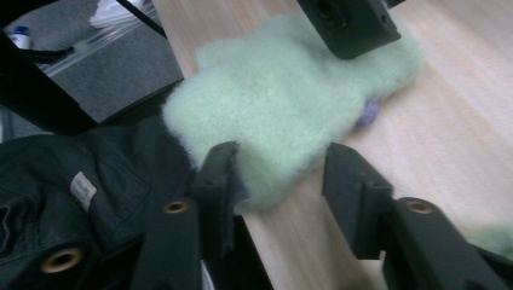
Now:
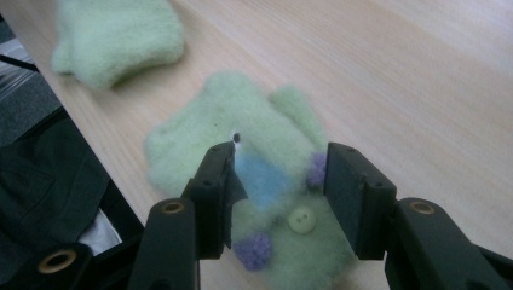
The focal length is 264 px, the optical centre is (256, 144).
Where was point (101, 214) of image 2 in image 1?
hidden
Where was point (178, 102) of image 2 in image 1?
hidden
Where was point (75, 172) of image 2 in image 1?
[174, 189]
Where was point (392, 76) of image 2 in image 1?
out of view
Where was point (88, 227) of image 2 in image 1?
hidden
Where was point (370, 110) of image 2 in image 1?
out of view
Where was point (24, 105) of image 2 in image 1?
[112, 61]
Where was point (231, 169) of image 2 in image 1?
on the gripper
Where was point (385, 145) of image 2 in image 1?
out of view
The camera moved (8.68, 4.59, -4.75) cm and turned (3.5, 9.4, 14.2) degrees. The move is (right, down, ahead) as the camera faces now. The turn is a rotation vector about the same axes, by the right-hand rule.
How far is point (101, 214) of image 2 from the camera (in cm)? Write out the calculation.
Match in image 1: hidden, so can't triangulate
Depth ≈ 24.3 cm
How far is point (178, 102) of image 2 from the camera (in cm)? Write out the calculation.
Match in image 1: hidden, so can't triangulate
Depth ≈ 15.9 cm
